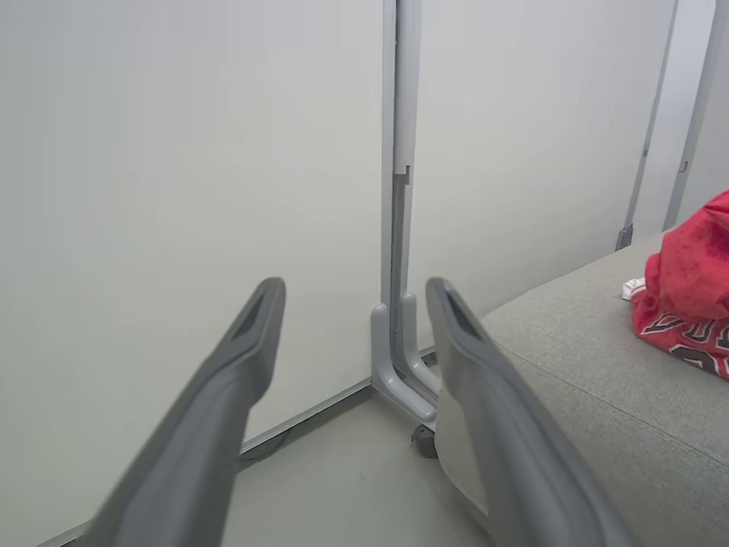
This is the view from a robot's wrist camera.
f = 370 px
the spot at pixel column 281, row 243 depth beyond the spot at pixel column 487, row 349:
488 mm
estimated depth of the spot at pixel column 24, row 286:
392 mm
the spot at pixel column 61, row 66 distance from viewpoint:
354 mm
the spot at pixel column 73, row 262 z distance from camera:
413 mm
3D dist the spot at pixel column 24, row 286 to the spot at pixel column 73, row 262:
52 mm
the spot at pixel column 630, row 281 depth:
476 mm
